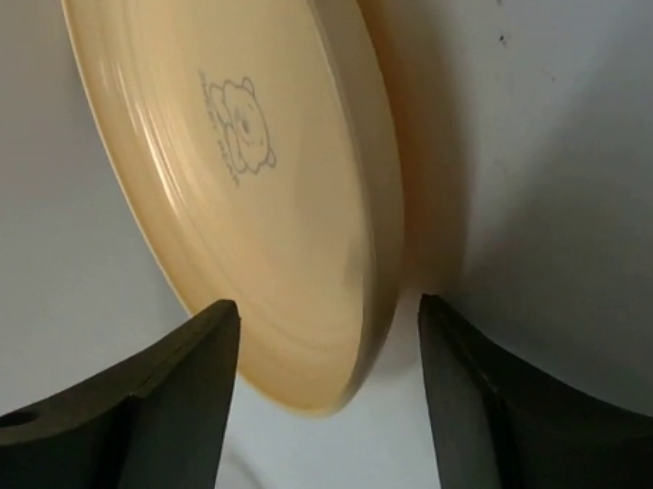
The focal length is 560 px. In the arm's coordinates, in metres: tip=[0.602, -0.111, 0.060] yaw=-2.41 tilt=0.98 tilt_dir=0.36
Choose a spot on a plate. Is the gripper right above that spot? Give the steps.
Plate: pixel (218, 132)
Going straight down, the gripper lands at: (397, 274)
Error right in the image ≈ -0.086 m
Error up in the image ≈ 0.018 m
Image right, in the arm's axes = (cos(yaw), sin(yaw)) = (cos(-2.41), sin(-2.41)) = (-0.744, -0.668)
Image up, in the arm's axes = (-sin(yaw), cos(yaw)) = (0.668, -0.744)
Move = error right * image right + error up * image up = -0.086 * (-0.744, -0.668) + 0.018 * (0.668, -0.744) = (0.076, 0.044) m
New position = tip + move = (0.602, -0.111) + (0.076, 0.044) = (0.678, -0.067) m
Distance to move = sqrt(0.076^2 + 0.044^2) = 0.088 m
Lined up (within 0.02 m)? 0.088 >= 0.02, so no
